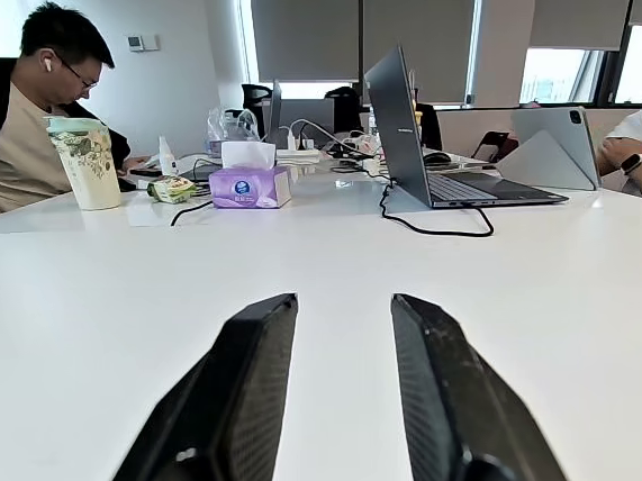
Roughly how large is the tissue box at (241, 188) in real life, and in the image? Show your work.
True size ≈ 14.0 cm
Edge pixels: (210, 189), (289, 187)
Size in pixels = √((289 - 210)² + (189 - 187)²) = 79 px
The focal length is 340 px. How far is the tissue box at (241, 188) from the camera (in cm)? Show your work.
Depth = focal length × true size / size in pixels = 340 × 14.0 / 79 = 60.3 cm
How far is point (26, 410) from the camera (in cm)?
19.5
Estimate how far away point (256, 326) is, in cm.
7.3
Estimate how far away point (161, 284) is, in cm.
34.2
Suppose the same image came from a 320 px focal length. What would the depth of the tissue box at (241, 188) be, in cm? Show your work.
Depth = focal length × true size / size in pixels = 320 × 14.0 / 79 = 56.7 cm
